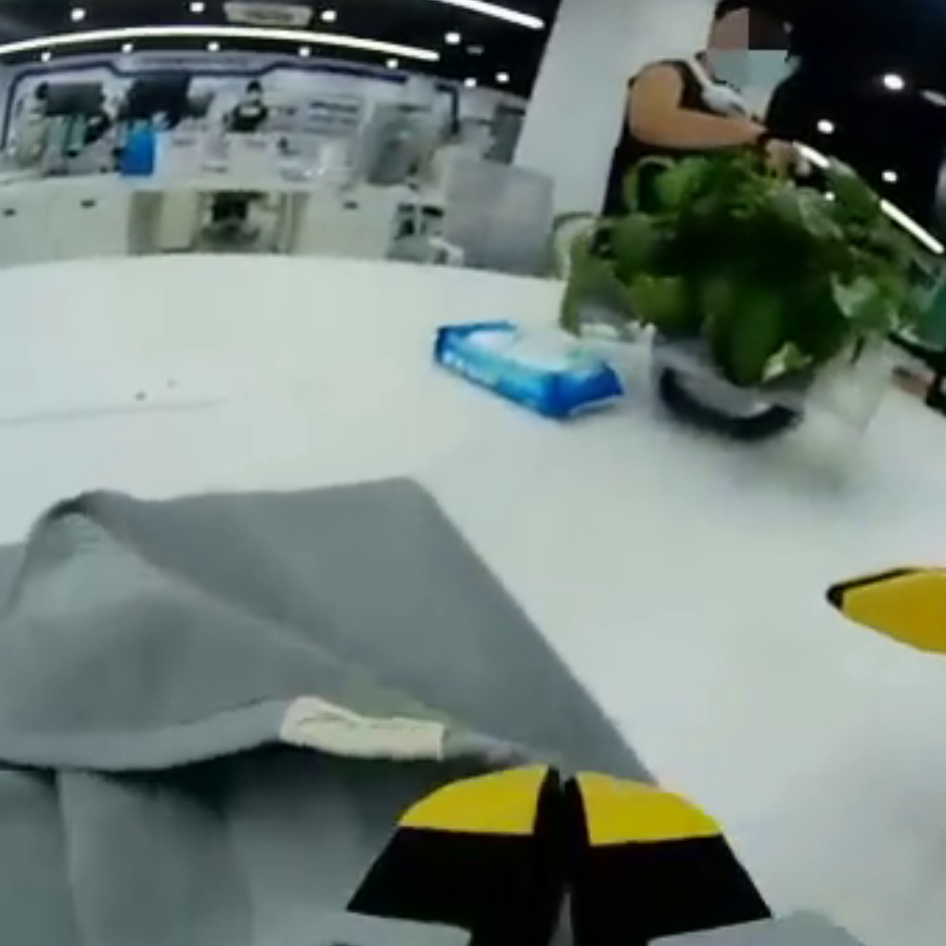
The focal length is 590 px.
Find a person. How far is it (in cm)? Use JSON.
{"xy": [694, 90], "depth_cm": 119.3}
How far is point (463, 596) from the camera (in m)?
0.272
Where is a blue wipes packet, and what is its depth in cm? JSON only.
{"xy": [516, 365], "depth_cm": 51.2}
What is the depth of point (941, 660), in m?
0.346
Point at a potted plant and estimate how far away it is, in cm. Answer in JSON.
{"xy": [735, 268], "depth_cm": 48.0}
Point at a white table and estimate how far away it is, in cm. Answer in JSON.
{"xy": [193, 351], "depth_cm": 45.8}
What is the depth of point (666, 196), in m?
0.533
